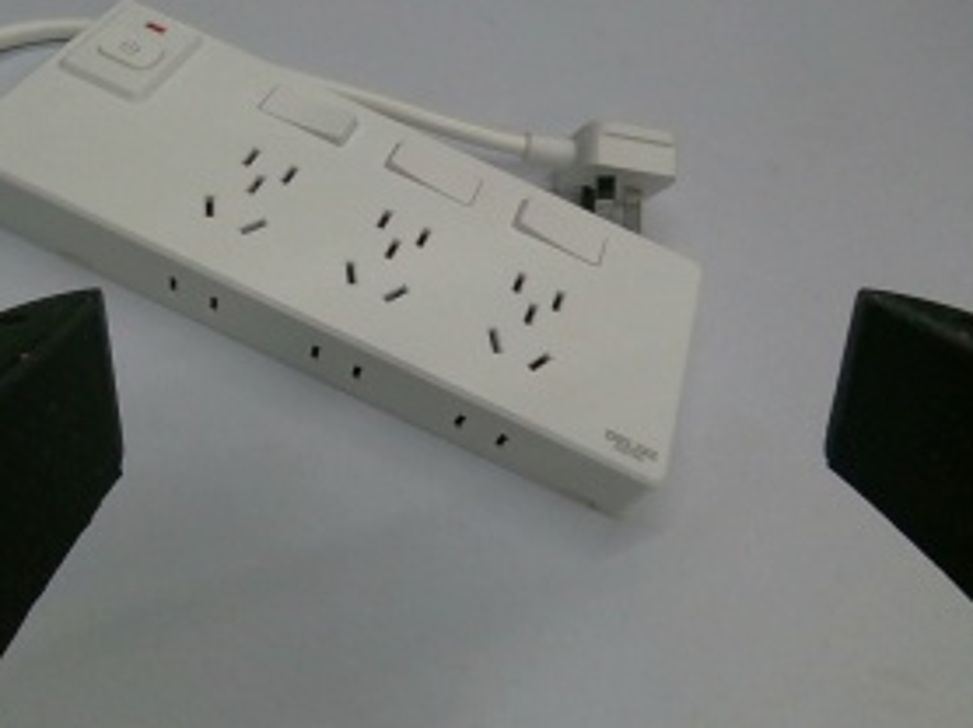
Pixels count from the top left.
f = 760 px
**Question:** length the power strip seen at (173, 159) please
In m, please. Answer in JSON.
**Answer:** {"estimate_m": 0.211}

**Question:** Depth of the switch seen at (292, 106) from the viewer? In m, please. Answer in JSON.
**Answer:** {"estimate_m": 0.241}

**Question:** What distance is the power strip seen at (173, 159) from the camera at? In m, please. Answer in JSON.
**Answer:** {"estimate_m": 0.219}

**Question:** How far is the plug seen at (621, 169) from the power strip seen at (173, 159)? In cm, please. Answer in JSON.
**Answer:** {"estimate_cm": 14.5}

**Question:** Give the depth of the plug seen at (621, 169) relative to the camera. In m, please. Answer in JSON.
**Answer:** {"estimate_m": 0.259}

